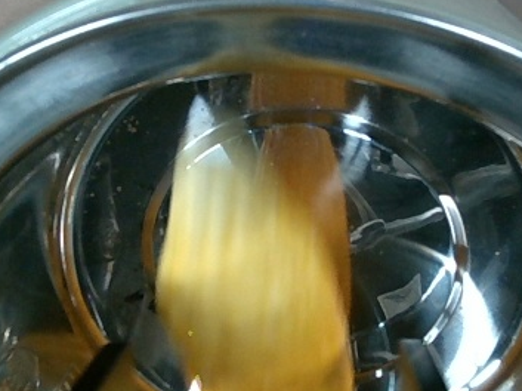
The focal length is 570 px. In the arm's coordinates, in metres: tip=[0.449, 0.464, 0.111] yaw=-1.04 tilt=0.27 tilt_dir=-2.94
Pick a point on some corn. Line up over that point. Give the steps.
Corn: pixel (259, 295)
Going straight down, the gripper lands at: (269, 357)
Error right in the picture ~ -0.001 m
Error up in the picture ~ 0.024 m
Picture right, in the arm's axes = (cos(yaw), sin(yaw)) = (cos(-1.04), sin(-1.04)) = (0.506, -0.862)
Picture up, in the arm's axes = (-sin(yaw), cos(yaw)) = (0.862, 0.506)
Move = error right * picture right + error up * picture up = -0.001 * (0.506, -0.862) + 0.024 * (0.862, 0.506) = (0.020, 0.013) m
Target = tip + move = (0.449, 0.464) + (0.020, 0.013) = (0.469, 0.477) m
Length of the move = sqrt(0.020**2 + 0.013**2) = 0.024 m
Lined up to begin with (within 0.02 m)? 0.024 >= 0.02, so no
